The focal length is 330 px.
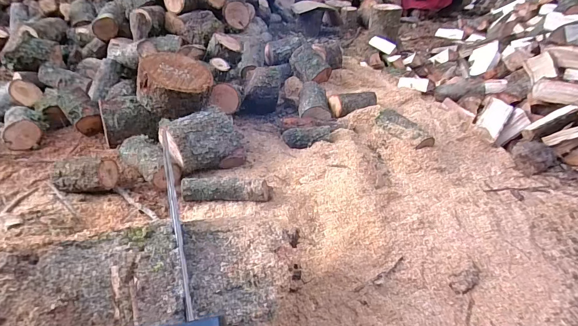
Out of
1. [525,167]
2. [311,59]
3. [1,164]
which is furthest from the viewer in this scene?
[311,59]

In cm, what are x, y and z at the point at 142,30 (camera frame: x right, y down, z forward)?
(-81.9, -73.7, 182.2)

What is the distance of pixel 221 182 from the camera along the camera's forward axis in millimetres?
1095

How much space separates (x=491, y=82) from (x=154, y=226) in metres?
1.75

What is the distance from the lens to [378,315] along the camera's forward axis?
85.6 cm

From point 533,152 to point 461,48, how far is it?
114.0 cm

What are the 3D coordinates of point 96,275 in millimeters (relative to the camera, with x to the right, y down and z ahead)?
(-312, 181, 529)

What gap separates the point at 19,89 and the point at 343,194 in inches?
58.51

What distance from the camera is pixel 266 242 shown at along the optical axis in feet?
2.21

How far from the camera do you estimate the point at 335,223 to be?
1.09 m

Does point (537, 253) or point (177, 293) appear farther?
point (537, 253)

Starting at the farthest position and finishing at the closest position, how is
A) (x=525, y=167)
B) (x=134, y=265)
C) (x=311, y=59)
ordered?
(x=311, y=59), (x=525, y=167), (x=134, y=265)

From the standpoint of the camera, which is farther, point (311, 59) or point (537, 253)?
point (311, 59)

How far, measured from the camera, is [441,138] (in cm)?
144.6

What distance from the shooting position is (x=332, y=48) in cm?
193.0

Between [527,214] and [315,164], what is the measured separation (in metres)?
0.77

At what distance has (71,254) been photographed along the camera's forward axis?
541mm

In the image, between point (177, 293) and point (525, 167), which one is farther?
point (525, 167)

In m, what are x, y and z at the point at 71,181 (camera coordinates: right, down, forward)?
(-0.700, 0.058, 1.052)

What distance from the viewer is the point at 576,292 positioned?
967mm

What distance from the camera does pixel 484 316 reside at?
2.934 feet

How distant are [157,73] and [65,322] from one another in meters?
0.91

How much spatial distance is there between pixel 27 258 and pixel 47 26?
193.1cm
